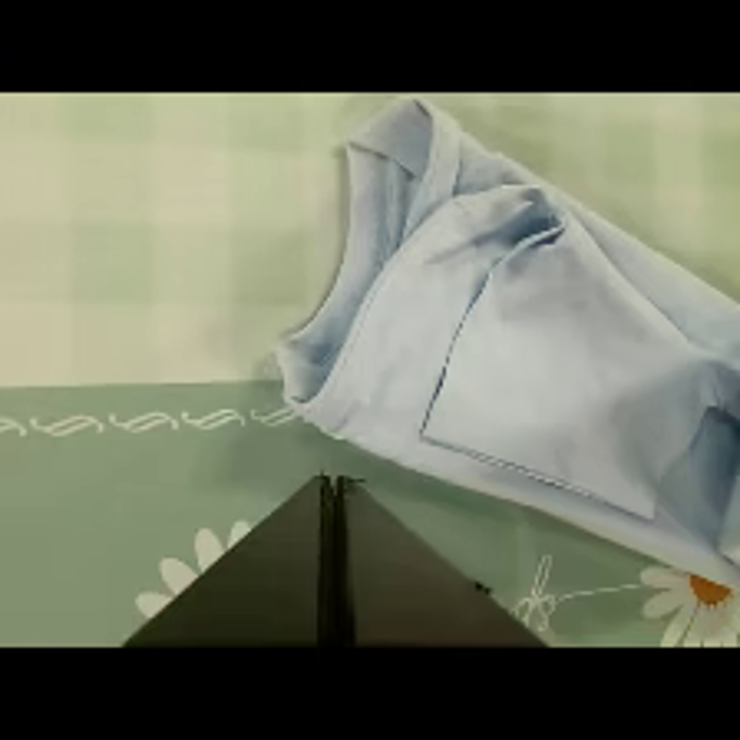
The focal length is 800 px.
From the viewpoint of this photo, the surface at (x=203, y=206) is 39.1cm away.
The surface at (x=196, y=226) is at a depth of 39.0cm.
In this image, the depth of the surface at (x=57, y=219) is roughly 36.7cm.
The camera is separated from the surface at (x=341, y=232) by 41.9cm.
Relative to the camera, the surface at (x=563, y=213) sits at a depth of 44.7cm.
